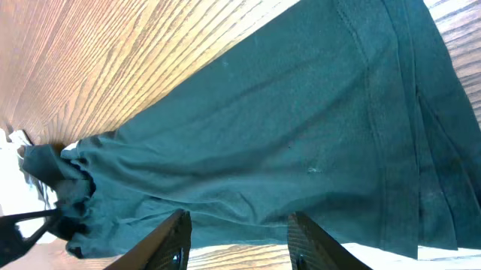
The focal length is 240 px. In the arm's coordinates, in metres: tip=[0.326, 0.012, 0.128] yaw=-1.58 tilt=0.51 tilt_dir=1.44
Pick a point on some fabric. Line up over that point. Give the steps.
Fabric: pixel (319, 127)
Spot straight below the gripper: (318, 124)
Offset right in the picture ~ 0.001 m
Offset up in the picture ~ -0.002 m
Picture right, in the arm's axes = (cos(yaw), sin(yaw)) = (cos(-1.58), sin(-1.58)) = (-0.009, -1.000)
Picture up, in the arm's axes = (-sin(yaw), cos(yaw)) = (1.000, -0.009)
Move = offset right * picture right + offset up * picture up = 0.001 * (-0.009, -1.000) + (-0.002) * (1.000, -0.009) = (-0.002, -0.001) m
New position = tip + move = (0.326, 0.012) + (-0.002, -0.001) = (0.324, 0.011) m
Distance to move = sqrt((-0.002)**2 + (-0.001)**2) = 0.002 m
Lined up before moving (within 0.02 m)? 0.002 < 0.02, so yes
